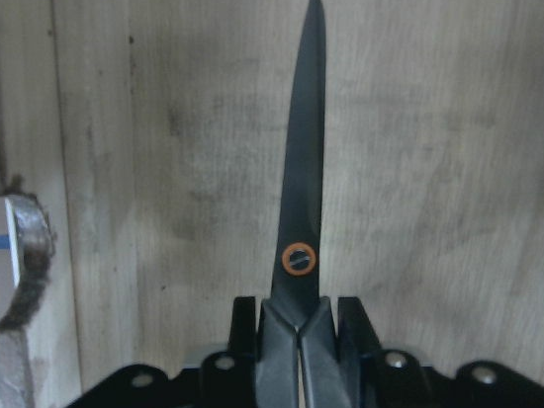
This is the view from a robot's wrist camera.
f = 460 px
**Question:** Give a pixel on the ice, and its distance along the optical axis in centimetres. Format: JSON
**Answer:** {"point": null, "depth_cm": null}

**Question:** Checking: how far is the orange pivot screw from my camera right now (centimetres)? Format: JSON
**Answer:** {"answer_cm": 14.0}

**Question:** How much distance separates the camera from pixel [196, 290] (centimetres)? Format: JSON
**Answer:** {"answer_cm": 19.2}

